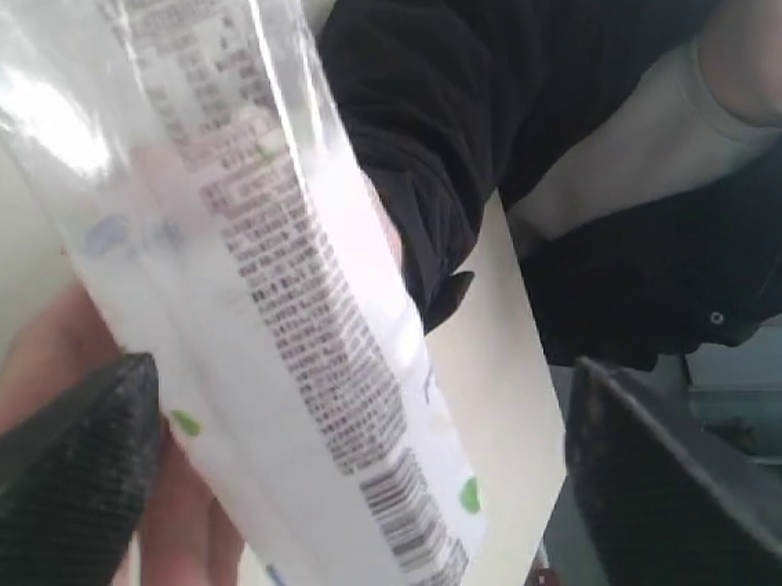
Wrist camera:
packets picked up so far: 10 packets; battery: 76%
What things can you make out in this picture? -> A printed plastic packet, hands, dark sleeves, a pale surface, dark gripper fingers
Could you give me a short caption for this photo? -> A hand holds a long white and clear plastic packet between the dark fingers of a gripper.
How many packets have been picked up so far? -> 10 packets
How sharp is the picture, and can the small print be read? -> The image is soft and blurry, so the small print can't be read clearly.
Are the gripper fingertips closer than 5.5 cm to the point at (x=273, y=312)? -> Yes
